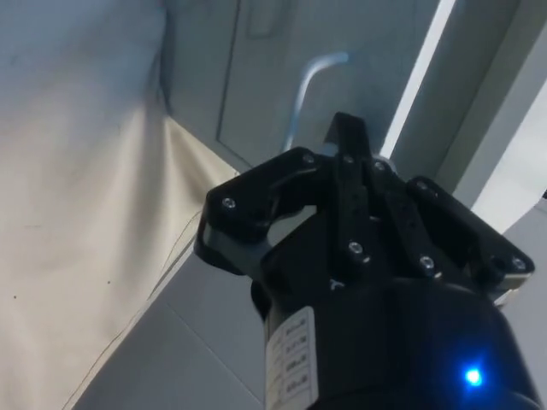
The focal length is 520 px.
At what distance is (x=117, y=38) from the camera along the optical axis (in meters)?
0.477

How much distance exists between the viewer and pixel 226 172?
0.667 meters

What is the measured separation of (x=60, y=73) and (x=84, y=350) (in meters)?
0.424

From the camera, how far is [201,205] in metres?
0.721

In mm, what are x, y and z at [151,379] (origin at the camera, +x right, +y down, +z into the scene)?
(-335, 450, 1420)

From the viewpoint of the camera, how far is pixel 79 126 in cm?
50.5

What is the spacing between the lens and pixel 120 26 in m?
0.471

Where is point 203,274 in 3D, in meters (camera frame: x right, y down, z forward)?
(-0.201, 0.170, 1.459)

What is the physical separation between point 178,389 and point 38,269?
0.899 meters

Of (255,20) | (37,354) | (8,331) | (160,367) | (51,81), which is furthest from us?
(160,367)

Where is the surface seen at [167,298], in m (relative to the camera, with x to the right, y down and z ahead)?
(-0.308, 0.241, 1.482)

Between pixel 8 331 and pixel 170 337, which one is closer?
pixel 8 331

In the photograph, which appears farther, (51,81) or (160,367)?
(160,367)

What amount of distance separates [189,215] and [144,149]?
157 mm

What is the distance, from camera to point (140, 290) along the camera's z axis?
73.4 cm

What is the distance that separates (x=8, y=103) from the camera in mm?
442

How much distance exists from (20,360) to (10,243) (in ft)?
0.636

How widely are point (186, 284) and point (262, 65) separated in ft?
3.652

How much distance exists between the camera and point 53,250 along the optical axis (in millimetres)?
577

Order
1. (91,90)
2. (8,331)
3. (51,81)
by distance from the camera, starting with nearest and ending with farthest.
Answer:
(51,81) → (91,90) → (8,331)

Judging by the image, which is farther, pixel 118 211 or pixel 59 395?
pixel 59 395

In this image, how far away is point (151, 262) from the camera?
2.345ft

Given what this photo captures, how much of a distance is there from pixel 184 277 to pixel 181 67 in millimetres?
1031
